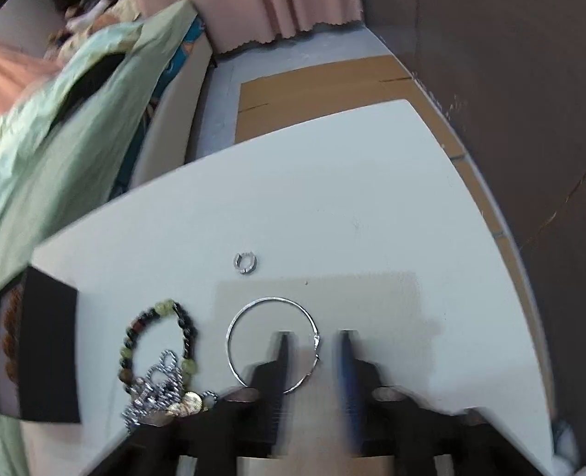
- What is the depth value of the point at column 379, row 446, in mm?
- In this image, the depth of the point at column 379, row 446 is roughly 60 millimeters.
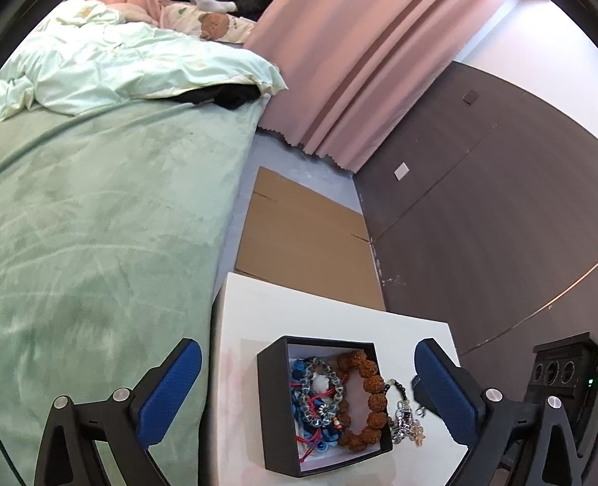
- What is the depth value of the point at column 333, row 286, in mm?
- In this image, the depth of the point at column 333, row 286 is roughly 1009 millimeters.
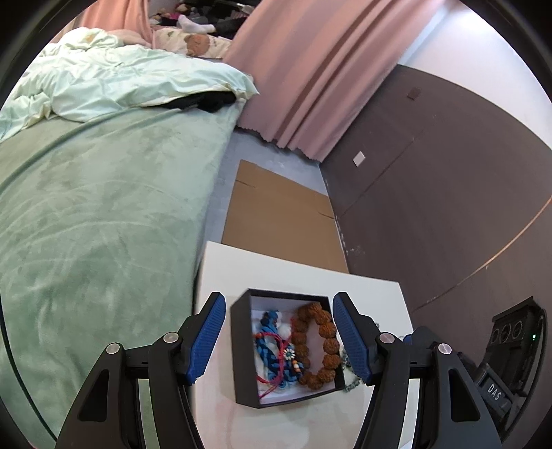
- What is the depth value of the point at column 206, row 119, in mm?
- In this image, the depth of the point at column 206, row 119 is roughly 496 millimeters.
